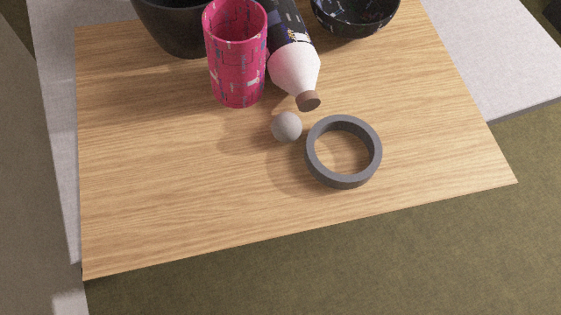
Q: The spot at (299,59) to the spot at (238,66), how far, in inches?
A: 3
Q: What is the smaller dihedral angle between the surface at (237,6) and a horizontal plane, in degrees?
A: 90
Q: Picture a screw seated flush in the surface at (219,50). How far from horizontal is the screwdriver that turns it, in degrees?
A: 0
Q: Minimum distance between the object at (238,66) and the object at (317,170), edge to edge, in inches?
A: 3
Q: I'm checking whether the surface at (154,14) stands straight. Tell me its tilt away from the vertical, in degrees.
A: 3
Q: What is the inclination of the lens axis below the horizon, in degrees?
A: 63
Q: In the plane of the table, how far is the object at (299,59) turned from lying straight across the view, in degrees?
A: 73
